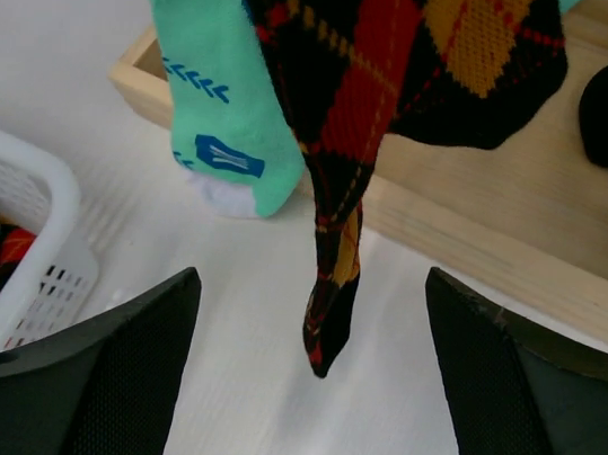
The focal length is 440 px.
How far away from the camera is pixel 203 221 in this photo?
0.330 meters

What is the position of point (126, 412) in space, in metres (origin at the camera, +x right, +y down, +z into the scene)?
(-0.038, 0.040, 0.097)

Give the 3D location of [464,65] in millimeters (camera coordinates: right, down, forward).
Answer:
(40, -41, 108)

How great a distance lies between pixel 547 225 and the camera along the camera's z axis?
0.968 feet

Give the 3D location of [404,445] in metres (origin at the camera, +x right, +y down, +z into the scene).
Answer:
(0.060, 0.129, 0.260)

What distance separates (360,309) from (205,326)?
0.342 feet

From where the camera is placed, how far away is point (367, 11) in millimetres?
80

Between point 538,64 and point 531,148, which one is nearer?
point 538,64

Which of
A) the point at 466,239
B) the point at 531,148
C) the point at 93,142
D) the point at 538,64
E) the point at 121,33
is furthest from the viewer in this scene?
the point at 121,33

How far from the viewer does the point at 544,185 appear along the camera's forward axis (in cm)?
30.6

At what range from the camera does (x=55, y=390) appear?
7.1 centimetres

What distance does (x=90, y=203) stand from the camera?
0.346 metres

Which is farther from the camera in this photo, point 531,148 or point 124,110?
point 124,110

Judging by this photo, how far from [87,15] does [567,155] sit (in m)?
0.444

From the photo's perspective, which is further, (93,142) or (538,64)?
(93,142)

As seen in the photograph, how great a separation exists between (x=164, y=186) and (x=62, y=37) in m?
0.202

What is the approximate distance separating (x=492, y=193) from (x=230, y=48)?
0.206m

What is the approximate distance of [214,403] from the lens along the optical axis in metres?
0.282

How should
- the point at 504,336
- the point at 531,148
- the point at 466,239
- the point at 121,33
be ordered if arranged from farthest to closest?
the point at 121,33 → the point at 531,148 → the point at 466,239 → the point at 504,336

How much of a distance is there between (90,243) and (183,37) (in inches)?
7.48

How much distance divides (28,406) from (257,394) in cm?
23.1

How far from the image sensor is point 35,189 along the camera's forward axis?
0.265 meters

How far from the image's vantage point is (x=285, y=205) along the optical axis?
0.327 meters
